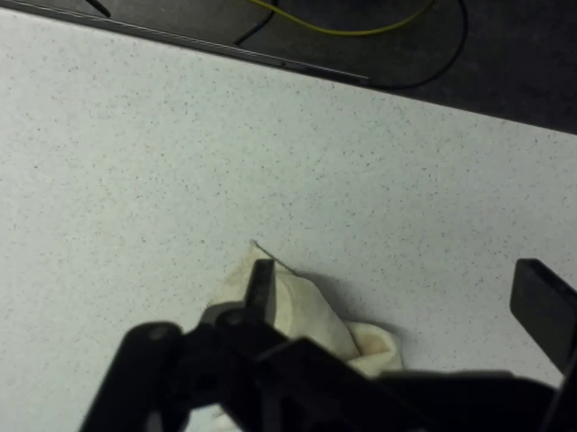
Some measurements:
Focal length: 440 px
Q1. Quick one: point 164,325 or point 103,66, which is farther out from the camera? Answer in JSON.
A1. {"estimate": "point 103,66"}

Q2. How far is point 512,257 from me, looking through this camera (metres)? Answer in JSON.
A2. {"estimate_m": 0.348}

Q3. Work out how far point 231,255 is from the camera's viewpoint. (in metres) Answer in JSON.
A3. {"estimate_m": 0.369}

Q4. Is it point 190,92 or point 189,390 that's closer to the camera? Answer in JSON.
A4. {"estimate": "point 189,390"}

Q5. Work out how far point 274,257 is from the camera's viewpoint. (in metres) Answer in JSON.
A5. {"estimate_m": 0.367}

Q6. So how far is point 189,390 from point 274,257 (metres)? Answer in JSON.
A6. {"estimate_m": 0.255}

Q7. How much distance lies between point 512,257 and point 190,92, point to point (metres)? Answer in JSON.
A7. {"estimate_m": 0.281}

